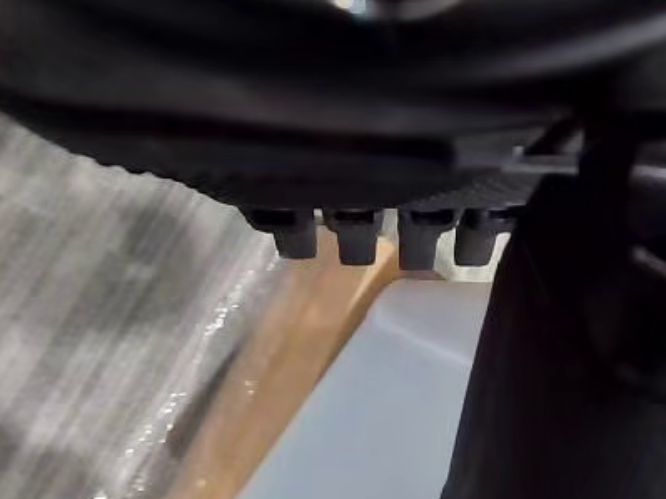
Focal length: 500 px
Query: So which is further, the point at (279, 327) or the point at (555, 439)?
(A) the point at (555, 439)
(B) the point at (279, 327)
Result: (B)
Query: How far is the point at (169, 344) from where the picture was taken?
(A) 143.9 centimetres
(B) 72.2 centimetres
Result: (B)
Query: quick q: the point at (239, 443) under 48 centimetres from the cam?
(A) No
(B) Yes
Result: (A)
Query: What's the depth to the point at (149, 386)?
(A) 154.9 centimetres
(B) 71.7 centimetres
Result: (B)
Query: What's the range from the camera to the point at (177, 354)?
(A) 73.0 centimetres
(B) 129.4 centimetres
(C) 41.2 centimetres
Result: (A)
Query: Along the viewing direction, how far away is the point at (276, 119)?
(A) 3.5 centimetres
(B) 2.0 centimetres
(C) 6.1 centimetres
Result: (C)
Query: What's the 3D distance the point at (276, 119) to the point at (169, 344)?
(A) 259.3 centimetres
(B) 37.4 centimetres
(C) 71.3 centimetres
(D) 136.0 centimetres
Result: (C)
